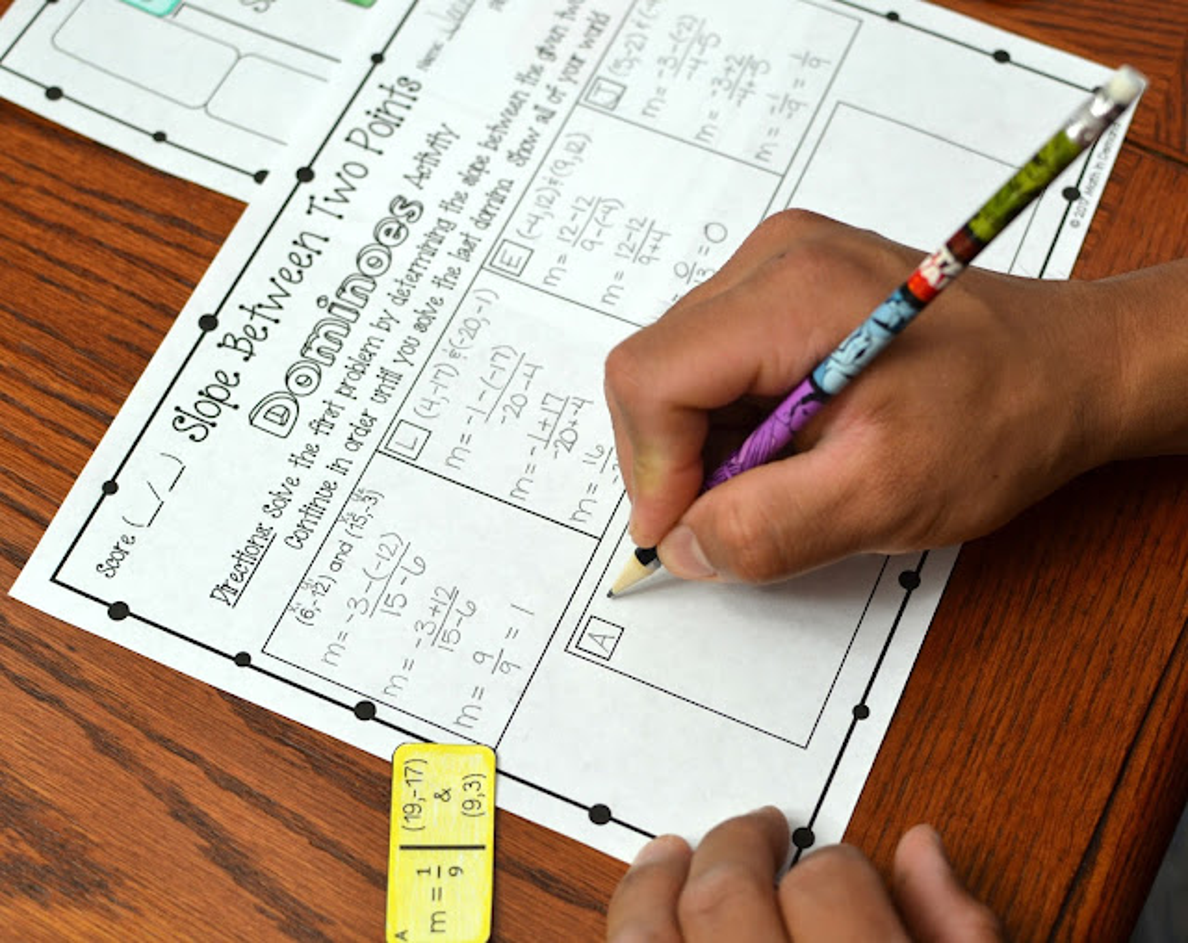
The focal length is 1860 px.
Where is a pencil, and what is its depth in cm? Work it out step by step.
Location: (916, 292)
Endpoints: (607, 593), (1138, 73)
Span in the image = √((1138 − 607)² + (593 − 73)²) = 743 px
Real span ≈ 17.2 cm
Distance = focal length × real span / span in the image = 1860 × 17.2 / 743 = 43.1 cm
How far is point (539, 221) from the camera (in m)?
0.575
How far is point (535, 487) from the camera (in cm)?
53.5
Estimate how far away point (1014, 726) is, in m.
0.507
